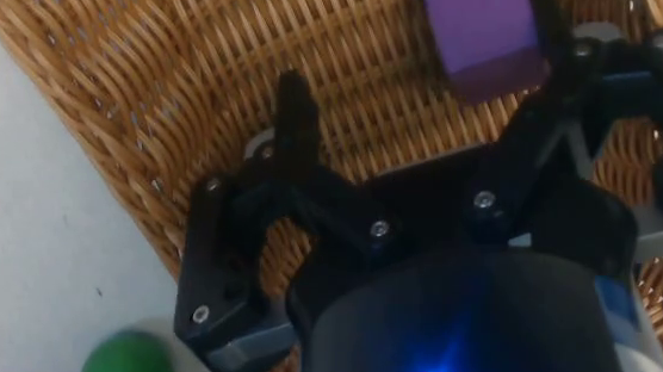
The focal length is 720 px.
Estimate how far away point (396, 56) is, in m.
0.28
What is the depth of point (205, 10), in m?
0.26
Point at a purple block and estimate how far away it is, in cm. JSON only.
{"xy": [479, 14], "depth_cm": 23.1}
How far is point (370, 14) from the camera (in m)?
0.27
